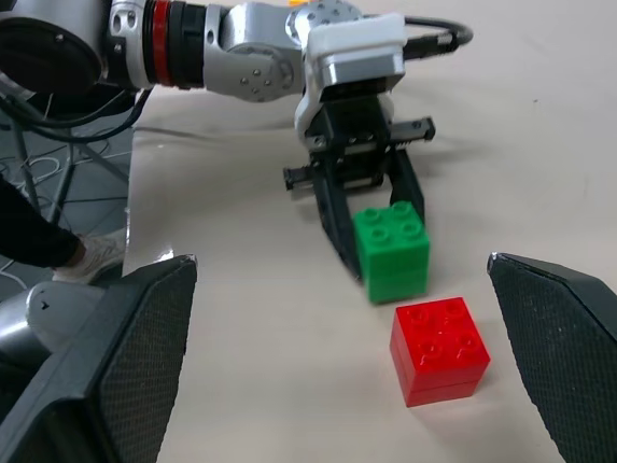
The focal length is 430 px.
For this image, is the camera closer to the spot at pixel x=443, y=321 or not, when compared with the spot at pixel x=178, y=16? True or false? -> true
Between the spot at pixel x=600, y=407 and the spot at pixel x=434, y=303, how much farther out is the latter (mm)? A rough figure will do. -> 117 millimeters
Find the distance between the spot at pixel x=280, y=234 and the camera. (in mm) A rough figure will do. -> 265 millimeters
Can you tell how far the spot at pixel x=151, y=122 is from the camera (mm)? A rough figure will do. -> 364 millimeters
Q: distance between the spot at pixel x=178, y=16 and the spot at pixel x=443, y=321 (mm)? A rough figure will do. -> 247 millimeters
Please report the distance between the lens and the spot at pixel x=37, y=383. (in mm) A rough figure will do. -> 56 millimeters
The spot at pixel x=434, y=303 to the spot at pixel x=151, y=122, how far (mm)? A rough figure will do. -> 291 millimeters
